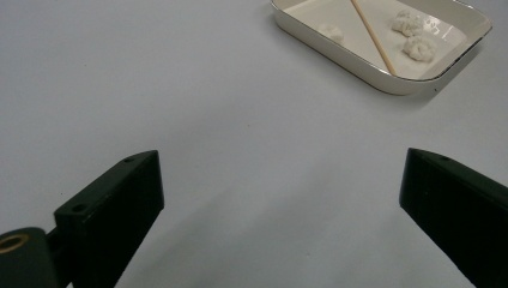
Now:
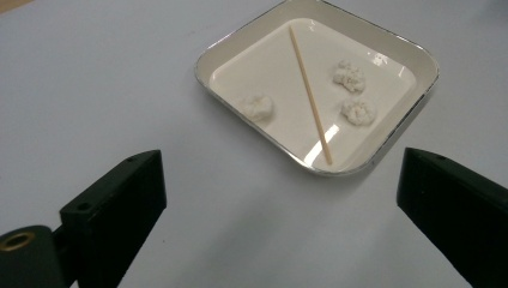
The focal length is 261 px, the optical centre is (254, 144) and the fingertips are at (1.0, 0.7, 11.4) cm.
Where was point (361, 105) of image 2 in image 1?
[423, 41]
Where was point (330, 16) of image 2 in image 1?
out of view
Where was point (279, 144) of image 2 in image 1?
[355, 55]
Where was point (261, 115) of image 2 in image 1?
[335, 38]
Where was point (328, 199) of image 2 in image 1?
[398, 110]
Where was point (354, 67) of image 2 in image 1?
[412, 16]
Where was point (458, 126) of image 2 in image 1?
out of view
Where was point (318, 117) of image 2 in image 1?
[382, 49]
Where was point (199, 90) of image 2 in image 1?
[271, 24]
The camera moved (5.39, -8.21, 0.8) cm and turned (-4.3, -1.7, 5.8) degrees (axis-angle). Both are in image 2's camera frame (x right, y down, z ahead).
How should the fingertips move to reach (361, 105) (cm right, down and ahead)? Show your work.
Same point in image 1: (423, 41)
Lens distortion: small
With the camera's turn undone = (423, 41) rotated by (4.3, 1.7, -5.8) degrees = (428, -3)
Parallax in y = -3 - 105 = -108 px
Pixels from centre = -3 - 144 = -147 px
Depth = (focal length * move down - pixels from centre * move ahead) / parallax = (261 * (-8.21) - (-147) * 0.8) / (-108) = (-2142.81 - (-117.6)) / (-108) = -2025.21 / (-108) = 18.8 cm
Right of the camera = (x - centre x) * depth / focal length = (361 - 254) * 18.8 / 261 = 7.7 cm
Down from the camera = (y - centre y) * depth / focal length = (105 - 144) * 18.8 / 261 = -2.8 cm
From the fingertips = (right, down, depth) - fingertips = (7.7, -2.8, 18.8) - (1.0, 0.7, 11.4) = (6.7, -3.5, 7.4) cm
Is that point where the fingertips would close? no
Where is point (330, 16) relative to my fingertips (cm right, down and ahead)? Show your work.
Same point in image 1: out of view, so can't triangulate
Depth ≈ 24.6 cm
Right of the camera = (x - centre x) * depth / focal length = (330 - 254) * 24.6 / 261 = 7.2 cm
Down from the camera = (y - centre y) * depth / focal length = (16 - 144) * 24.6 / 261 = -12.1 cm
From the fingertips = (right, down, depth) - fingertips = (7.2, -12.1, 24.6) - (1.0, 0.7, 11.4) = (6.2, -12.8, 13.2) cm
Is that point where the fingertips would close? no
